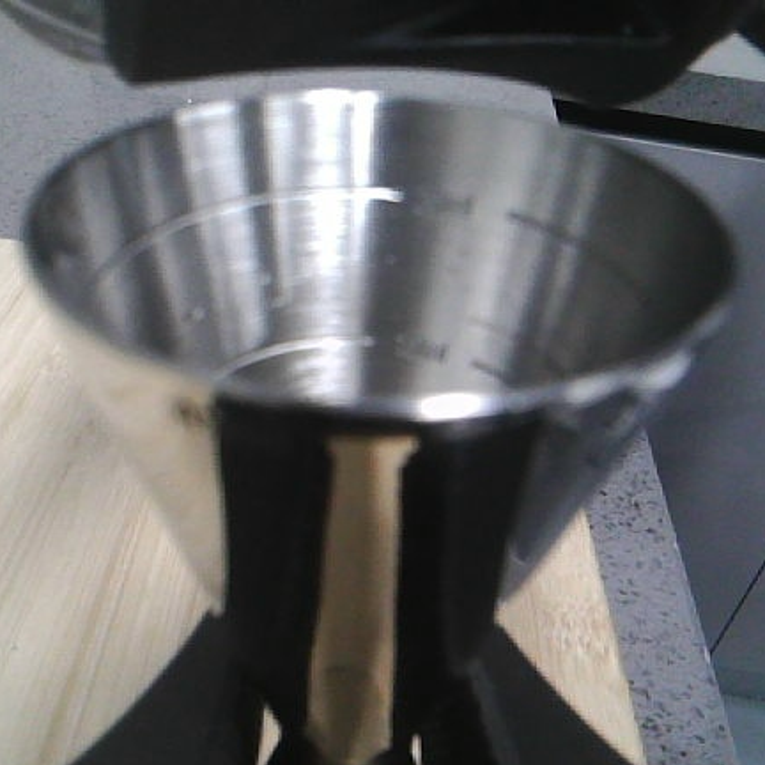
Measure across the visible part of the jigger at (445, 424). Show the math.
Real size ≈ 4.8 cm
Endpoints: (170, 527), (718, 323)
Size in pixels = √((718 - 170)² + (527 - 323)²) = 585 px
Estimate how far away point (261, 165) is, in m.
0.099
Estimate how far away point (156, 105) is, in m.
0.494
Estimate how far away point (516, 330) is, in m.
0.104
